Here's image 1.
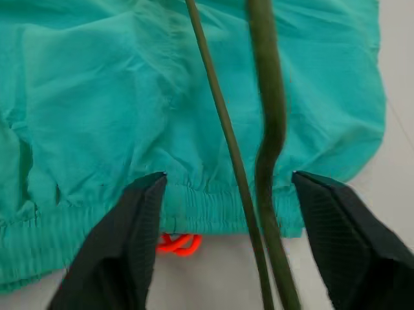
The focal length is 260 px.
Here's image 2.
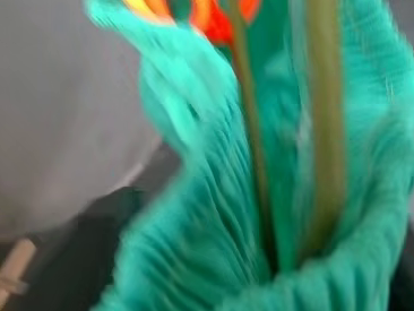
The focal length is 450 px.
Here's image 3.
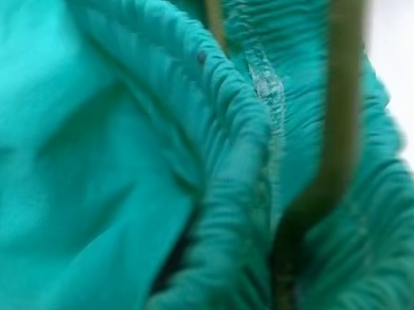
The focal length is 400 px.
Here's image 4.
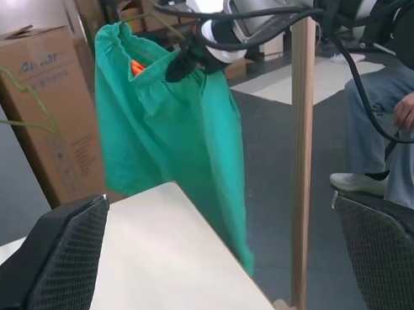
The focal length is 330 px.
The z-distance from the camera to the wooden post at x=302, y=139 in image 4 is 716 mm.
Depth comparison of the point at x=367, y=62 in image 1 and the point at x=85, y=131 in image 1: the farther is the point at x=367, y=62 in image 1.
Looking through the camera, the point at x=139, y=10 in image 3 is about 85 mm away.
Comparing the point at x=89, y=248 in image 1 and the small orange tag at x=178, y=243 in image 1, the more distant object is the small orange tag at x=178, y=243 in image 1.
